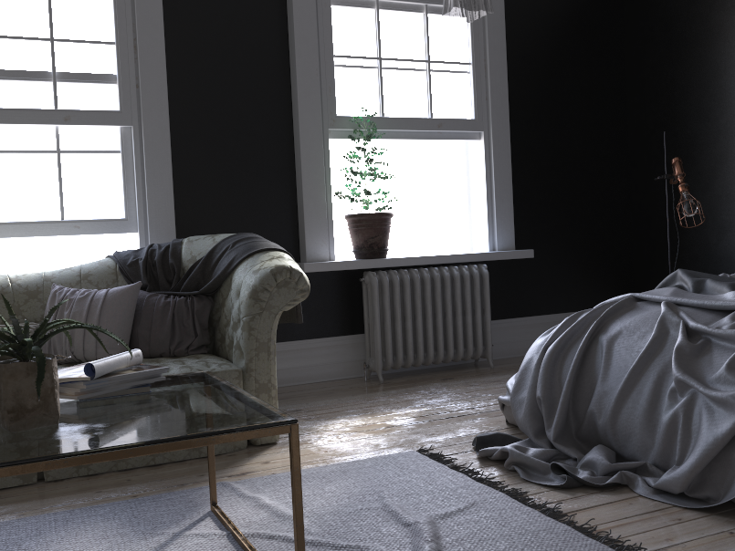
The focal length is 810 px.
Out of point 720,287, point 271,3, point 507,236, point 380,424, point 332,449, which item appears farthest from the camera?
point 507,236

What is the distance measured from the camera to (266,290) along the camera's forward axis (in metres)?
4.26

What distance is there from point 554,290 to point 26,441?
18.1 ft

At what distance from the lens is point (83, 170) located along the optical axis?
5.45 metres

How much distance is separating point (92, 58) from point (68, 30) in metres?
0.22

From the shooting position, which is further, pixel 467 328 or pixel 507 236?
pixel 507 236

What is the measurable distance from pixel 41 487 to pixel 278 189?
2909 mm

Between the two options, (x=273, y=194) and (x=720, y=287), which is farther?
(x=273, y=194)

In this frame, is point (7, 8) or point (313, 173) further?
point (313, 173)

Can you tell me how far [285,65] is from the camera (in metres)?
6.03

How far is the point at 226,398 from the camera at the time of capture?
2.62m

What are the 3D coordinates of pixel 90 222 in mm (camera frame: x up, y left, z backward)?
(356, 1840, -5449)

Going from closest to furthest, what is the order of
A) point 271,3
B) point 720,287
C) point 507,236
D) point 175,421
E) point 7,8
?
point 175,421 → point 720,287 → point 7,8 → point 271,3 → point 507,236

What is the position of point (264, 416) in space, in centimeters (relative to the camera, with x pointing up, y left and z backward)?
(-40, 29, -231)

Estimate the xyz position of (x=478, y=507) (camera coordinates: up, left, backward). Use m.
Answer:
(-0.89, -0.43, -3.10)

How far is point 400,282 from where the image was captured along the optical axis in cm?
612

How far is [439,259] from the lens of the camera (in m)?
6.25

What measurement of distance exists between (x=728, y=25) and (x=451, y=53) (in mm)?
2180

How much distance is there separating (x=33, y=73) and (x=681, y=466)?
177 inches

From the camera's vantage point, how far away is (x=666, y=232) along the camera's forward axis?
7014 mm

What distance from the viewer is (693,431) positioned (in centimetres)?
308

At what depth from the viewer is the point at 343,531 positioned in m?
2.93

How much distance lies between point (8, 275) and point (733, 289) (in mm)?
3966
